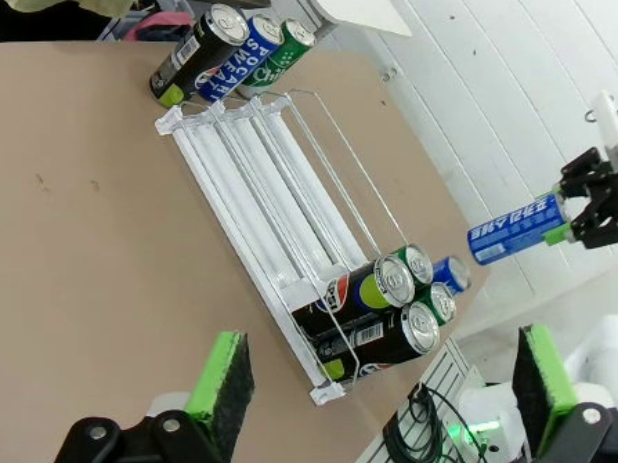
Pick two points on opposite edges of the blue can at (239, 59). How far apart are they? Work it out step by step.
Physical size ≈ 13.3 cm
Edges: (203, 98), (275, 21)
Apparent size = √((275 − 203)² + (98 − 21)²) = 105 px
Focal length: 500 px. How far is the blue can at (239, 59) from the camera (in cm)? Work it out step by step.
Depth = focal length × physical size ÷ apparent size = 500 × 13.3 ÷ 105 = 63.3 cm
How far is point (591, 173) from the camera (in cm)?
54.7
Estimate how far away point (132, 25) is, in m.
1.800
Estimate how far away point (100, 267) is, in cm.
43.4
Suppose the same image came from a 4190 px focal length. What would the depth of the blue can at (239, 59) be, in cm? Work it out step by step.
Depth = focal length × physical size ÷ apparent size = 4190 × 13.3 ÷ 105 = 530.7 cm
